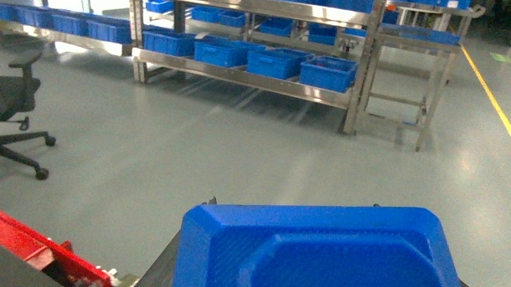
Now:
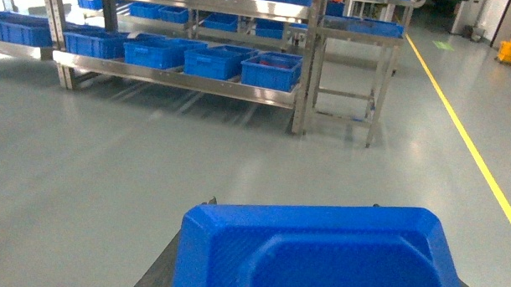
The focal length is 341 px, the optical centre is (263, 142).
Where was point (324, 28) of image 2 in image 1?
[382, 34]
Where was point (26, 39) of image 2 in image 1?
[110, 37]
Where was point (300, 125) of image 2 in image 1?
[351, 126]
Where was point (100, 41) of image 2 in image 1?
[174, 40]
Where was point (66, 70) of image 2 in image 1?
[141, 65]
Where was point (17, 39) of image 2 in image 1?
[103, 37]
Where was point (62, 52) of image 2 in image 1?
[140, 49]
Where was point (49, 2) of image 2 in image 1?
[133, 5]
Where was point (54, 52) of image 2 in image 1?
[134, 48]
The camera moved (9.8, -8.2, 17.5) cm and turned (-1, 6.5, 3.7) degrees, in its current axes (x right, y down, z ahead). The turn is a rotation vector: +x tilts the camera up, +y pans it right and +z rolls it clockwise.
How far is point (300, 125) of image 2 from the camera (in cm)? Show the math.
Same point in image 1: (351, 126)
Lens distortion: small
Corrected for the turn = (351, 126) rotated by (1, -6.5, -3.7) degrees = (309, 116)
Parallax in x = 309 - 300 = 9 px, too small to triangulate
Depth: about 245.5 cm
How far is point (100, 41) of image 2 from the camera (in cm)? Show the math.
Same point in image 1: (174, 40)
Lens distortion: small
Corrected for the turn = (174, 40) rotated by (1, -6.5, -3.7) degrees = (124, 37)
Parallax in x = 124 - 100 = 24 px
Pixels from centre = 124 - 263 = -139 px
Depth = (focal length * move right - pixels from centre * move ahead) / parallax = (341 * 9.8 - (-139) * 17.5) / 24 = (3341.8 - (-2432.5)) / 24 = 5774.3 / 24 = 240.6 cm
